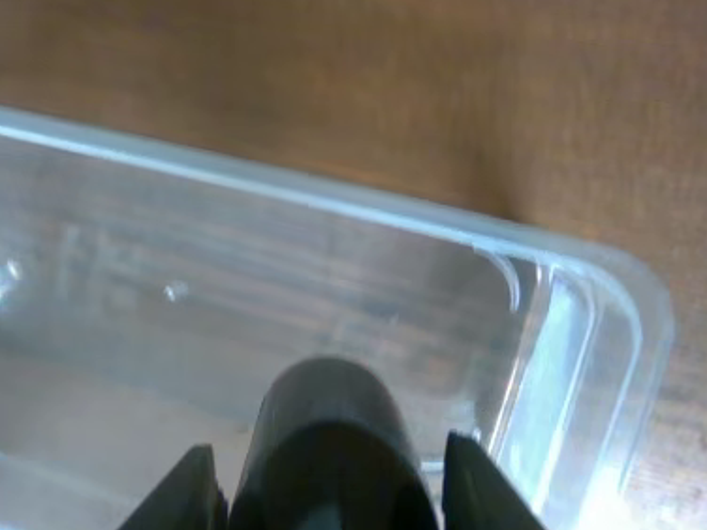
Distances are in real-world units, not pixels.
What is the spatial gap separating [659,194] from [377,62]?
0.389ft

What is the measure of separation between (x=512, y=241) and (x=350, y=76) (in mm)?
92

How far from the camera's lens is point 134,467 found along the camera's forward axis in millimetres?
289

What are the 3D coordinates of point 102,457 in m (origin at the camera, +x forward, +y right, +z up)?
(0.290, -0.123, -0.094)

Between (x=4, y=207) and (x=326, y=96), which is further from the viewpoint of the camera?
(x=4, y=207)

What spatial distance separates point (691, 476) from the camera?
0.255 meters

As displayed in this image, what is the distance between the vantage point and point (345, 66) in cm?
24.5

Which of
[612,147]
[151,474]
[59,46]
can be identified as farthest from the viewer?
[151,474]

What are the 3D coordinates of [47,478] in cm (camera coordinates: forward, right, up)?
(29.7, -15.4, -10.8)

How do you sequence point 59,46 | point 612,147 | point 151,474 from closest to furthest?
point 612,147, point 59,46, point 151,474

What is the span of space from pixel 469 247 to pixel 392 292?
1.43 inches

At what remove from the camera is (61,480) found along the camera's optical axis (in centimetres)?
29.6

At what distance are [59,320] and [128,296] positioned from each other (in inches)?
1.55

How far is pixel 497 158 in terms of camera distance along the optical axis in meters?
0.243

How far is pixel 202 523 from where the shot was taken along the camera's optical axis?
7.9 centimetres

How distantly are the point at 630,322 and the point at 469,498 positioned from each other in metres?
0.195

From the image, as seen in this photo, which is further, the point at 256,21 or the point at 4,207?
the point at 4,207

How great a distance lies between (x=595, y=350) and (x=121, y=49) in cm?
23.4

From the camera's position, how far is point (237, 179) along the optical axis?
10.16 inches

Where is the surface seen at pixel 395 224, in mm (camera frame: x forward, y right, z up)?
(253, 17, 17)

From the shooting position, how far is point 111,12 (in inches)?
9.95

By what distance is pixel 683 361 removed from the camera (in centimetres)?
24.8
